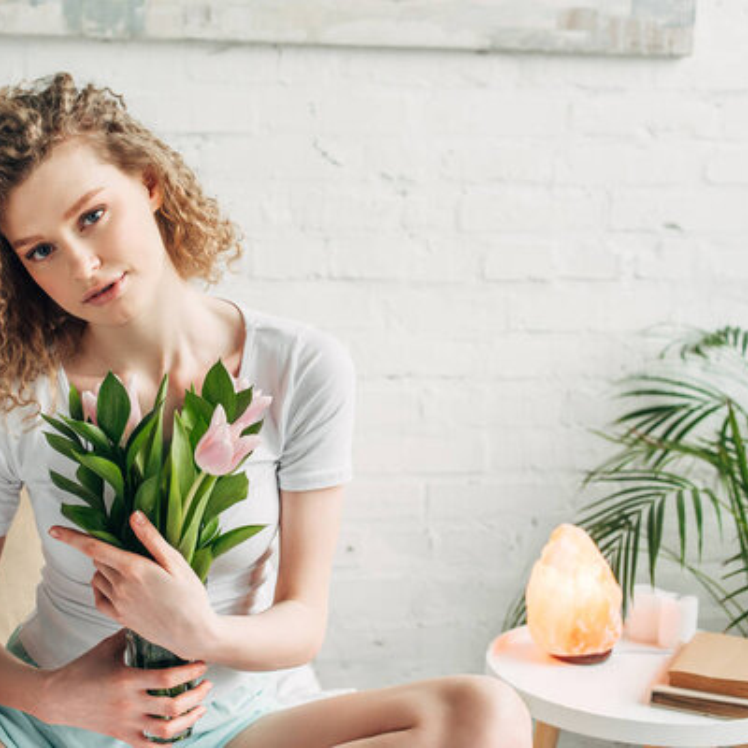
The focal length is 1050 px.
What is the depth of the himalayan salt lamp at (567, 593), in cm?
175.4
